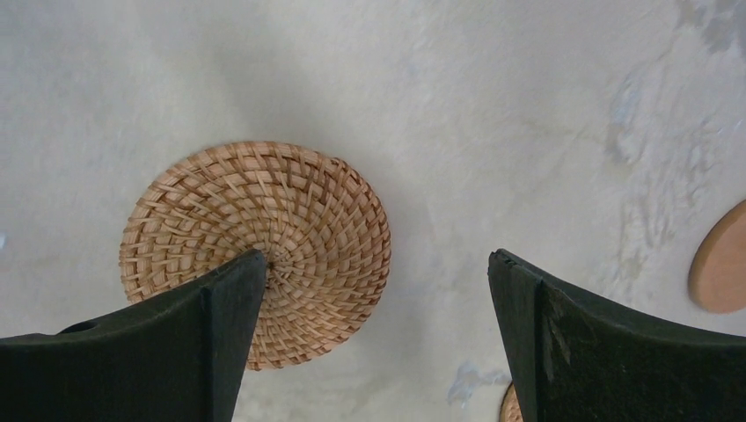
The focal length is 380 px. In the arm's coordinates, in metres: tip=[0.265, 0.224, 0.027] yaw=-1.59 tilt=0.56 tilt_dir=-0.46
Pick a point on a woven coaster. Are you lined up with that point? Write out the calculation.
Woven coaster: pixel (278, 200)
Spot straight below the gripper: (366, 238)
Gap right in the picture ≈ -0.034 m
Gap up in the picture ≈ 0.021 m
Picture right, in the arm's axes = (cos(yaw), sin(yaw)) = (cos(-1.59), sin(-1.59)) = (-0.019, -1.000)
Picture up, in the arm's axes = (-sin(yaw), cos(yaw)) = (1.000, -0.019)
Move = gap right · picture right + gap up · picture up = -0.034 · (-0.019, -1.000) + 0.021 · (1.000, -0.019) = (0.022, 0.034) m
New position = tip + move = (0.265, 0.224) + (0.022, 0.034) = (0.287, 0.258) m
Length of the move = √(0.022² + 0.034²) = 0.040 m
Lined up (within 0.02 m)? 0.040 ≥ 0.02, so no
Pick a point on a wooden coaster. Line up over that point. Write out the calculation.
Wooden coaster: pixel (719, 265)
Spot straight below the gripper: (366, 238)
Gap right in the picture ≈ 0.235 m
Gap up in the picture ≈ -0.051 m
Picture right, in the arm's axes = (cos(yaw), sin(yaw)) = (cos(-1.59), sin(-1.59)) = (-0.019, -1.000)
Picture up, in the arm's axes = (-sin(yaw), cos(yaw)) = (1.000, -0.019)
Move = gap right · picture right + gap up · picture up = 0.235 · (-0.019, -1.000) + (-0.051) · (1.000, -0.019) = (-0.055, -0.234) m
New position = tip + move = (0.265, 0.224) + (-0.055, -0.234) = (0.210, -0.010) m
Length of the move = √((-0.055)² + (-0.234)²) = 0.240 m
Lined up to begin with (within 0.02 m)? 0.240 ≥ 0.02, so no
